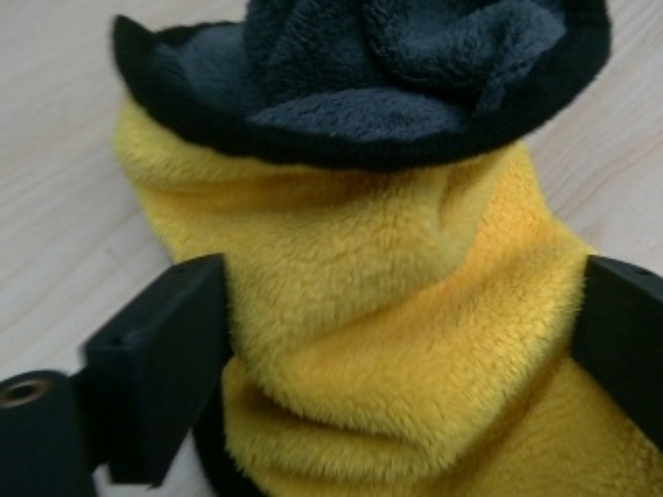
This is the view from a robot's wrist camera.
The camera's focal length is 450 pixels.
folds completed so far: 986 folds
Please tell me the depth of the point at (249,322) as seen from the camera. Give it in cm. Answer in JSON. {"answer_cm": 9.0}
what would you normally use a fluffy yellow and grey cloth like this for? it's normally used for wiping, drying or cleaning things.
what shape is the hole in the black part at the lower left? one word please round
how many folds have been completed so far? 986 folds
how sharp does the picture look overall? it's a bit soft and blurry, especially toward the edges.
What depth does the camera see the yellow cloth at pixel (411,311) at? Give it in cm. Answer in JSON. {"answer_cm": 8.9}
